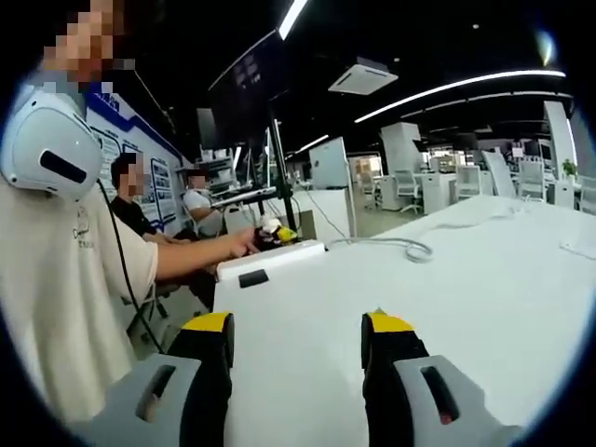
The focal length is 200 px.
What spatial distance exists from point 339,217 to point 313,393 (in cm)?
192.4

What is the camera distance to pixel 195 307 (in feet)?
4.836

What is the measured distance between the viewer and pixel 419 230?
41.1cm

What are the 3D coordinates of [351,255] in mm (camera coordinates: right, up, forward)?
(102, -55, 357)

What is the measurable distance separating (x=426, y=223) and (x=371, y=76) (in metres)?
3.126

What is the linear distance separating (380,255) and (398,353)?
0.958ft

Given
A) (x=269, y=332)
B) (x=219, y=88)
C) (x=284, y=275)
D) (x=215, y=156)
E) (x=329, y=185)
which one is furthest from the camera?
(x=215, y=156)

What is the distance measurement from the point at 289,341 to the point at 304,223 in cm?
177.3

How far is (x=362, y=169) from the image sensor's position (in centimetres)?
504.2

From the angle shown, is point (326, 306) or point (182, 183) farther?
point (182, 183)

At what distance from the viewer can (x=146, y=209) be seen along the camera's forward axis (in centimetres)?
218.1

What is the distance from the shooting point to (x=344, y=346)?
154 mm

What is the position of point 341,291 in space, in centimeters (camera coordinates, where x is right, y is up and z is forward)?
(5.9, -8.8, 24.9)

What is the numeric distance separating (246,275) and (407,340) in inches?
12.45

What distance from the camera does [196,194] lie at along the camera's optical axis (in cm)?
200.2

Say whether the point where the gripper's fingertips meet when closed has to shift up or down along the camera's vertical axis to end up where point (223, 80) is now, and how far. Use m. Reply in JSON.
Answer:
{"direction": "up", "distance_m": 0.847}

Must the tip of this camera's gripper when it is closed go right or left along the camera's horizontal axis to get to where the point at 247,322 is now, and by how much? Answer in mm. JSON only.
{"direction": "left", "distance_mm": 72}

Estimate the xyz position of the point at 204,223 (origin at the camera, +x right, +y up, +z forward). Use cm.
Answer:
(-101.2, 2.8, 197.3)

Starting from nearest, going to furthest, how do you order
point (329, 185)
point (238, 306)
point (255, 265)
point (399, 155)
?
point (238, 306), point (255, 265), point (329, 185), point (399, 155)

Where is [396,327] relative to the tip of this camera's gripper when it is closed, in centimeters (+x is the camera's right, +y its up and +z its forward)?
(3.8, 0.5, -4.8)

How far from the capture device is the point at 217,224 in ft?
6.549

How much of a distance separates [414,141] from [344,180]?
3056mm

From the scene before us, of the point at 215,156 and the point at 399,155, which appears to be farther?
the point at 399,155

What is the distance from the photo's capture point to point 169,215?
10.281 ft

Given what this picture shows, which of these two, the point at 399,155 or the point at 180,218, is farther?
the point at 399,155

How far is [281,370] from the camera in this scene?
0.450 ft

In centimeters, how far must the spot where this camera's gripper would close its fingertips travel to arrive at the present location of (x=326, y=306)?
10.7
